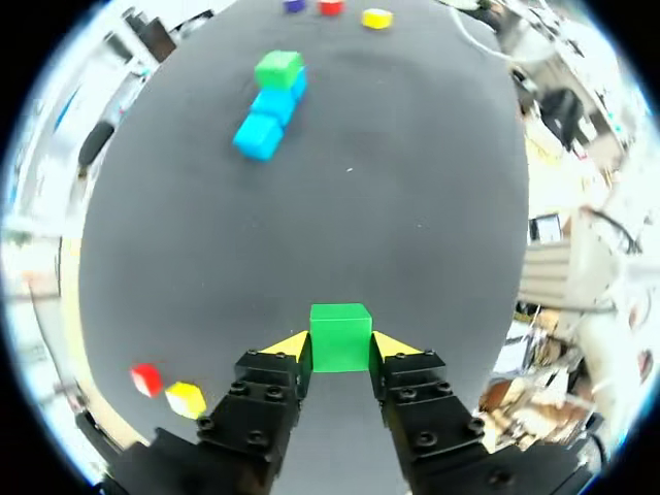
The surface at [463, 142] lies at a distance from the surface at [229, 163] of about 252 millimeters.
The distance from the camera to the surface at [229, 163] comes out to 186 millimeters.
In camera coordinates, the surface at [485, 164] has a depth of 192 millimeters.
